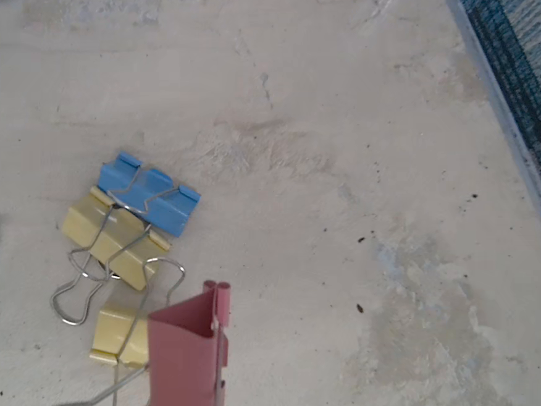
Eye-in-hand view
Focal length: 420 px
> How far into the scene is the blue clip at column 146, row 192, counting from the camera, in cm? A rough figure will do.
The z-distance from the camera to the blue clip at column 146, row 192 is 22 centimetres.
